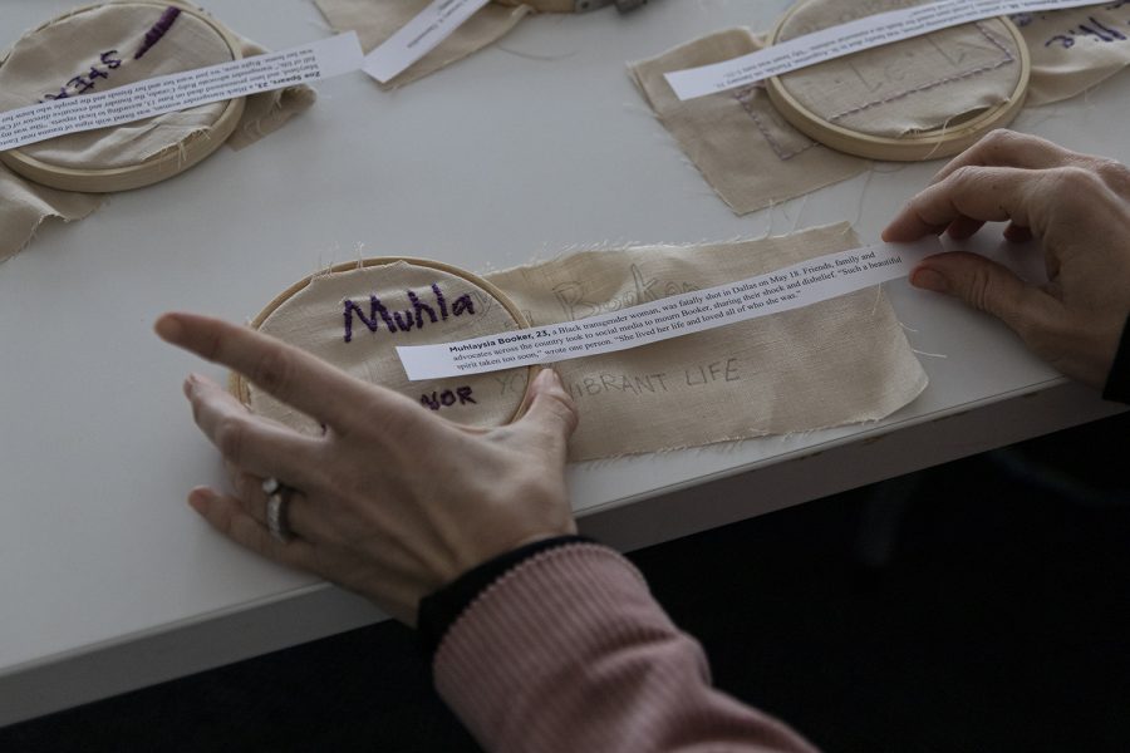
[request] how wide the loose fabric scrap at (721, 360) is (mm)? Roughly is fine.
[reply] 74
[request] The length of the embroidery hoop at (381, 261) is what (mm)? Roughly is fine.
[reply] 100
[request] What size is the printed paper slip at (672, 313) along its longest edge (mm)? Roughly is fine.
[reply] 206
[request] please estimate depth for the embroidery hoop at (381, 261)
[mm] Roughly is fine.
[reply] 626
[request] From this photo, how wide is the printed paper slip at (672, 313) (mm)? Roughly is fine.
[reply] 14
